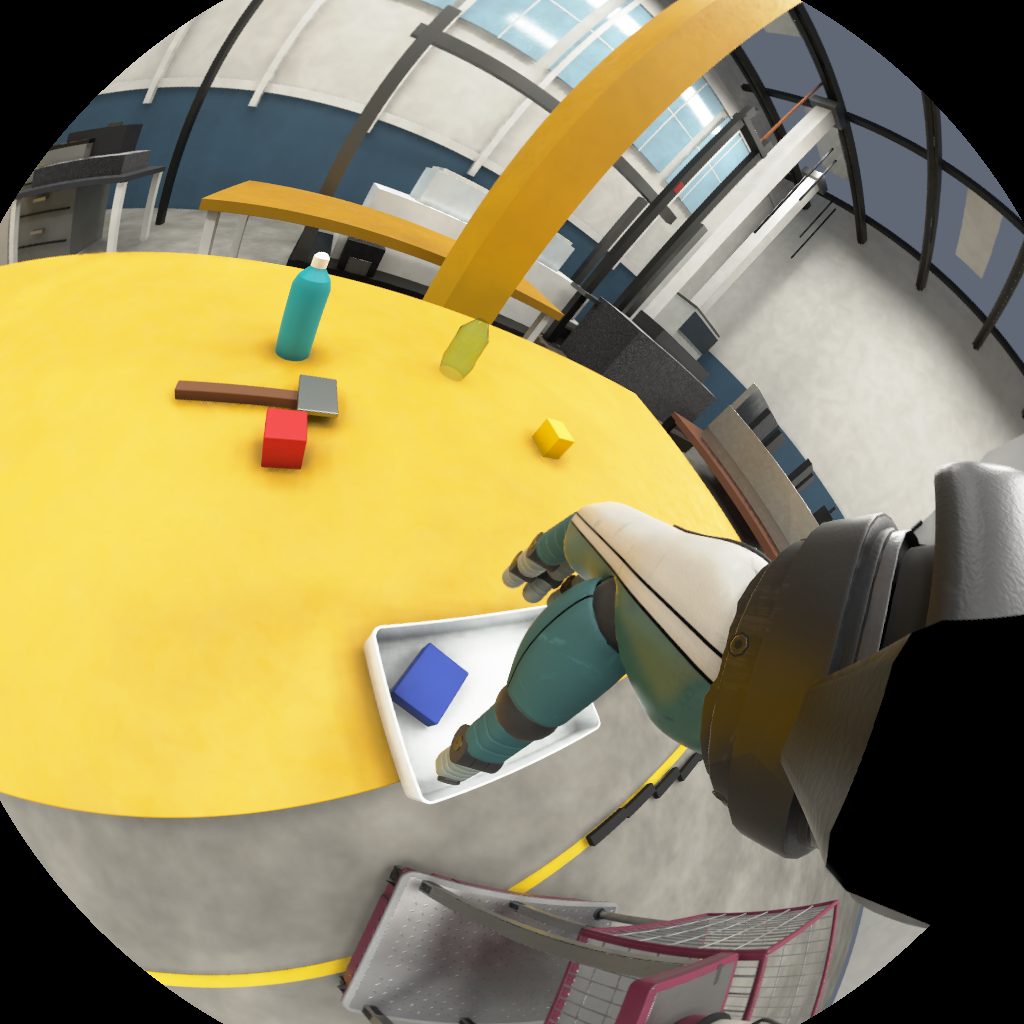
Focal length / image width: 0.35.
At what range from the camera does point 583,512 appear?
131 millimetres

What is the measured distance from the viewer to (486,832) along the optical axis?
2.605ft

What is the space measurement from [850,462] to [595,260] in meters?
5.595

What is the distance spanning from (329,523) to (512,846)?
1179 mm

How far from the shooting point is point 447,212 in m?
2.388

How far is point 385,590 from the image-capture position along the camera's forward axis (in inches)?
13.94

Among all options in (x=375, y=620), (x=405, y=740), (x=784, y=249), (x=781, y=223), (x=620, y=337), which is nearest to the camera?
(x=405, y=740)

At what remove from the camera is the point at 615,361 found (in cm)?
319.3

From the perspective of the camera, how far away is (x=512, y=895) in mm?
569

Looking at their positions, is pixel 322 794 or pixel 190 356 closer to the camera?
pixel 322 794

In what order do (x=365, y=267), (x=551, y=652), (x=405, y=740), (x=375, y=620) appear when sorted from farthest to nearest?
(x=365, y=267)
(x=375, y=620)
(x=405, y=740)
(x=551, y=652)

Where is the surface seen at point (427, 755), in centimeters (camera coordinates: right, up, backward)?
(-7.7, -22.3, -26.6)

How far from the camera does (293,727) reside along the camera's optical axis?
0.717ft

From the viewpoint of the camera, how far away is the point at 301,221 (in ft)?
3.459

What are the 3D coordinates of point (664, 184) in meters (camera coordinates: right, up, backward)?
(2.708, 5.816, -3.947)

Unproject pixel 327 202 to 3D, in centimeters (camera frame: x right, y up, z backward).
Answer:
(-112.9, 189.4, -136.5)

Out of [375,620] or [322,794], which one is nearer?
[322,794]

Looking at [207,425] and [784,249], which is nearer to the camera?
[207,425]

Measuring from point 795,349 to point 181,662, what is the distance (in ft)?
27.071

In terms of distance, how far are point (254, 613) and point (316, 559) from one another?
0.295 feet

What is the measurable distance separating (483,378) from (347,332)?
0.332 meters

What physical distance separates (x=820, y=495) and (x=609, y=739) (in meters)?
6.383

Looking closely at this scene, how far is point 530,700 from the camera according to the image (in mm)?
91
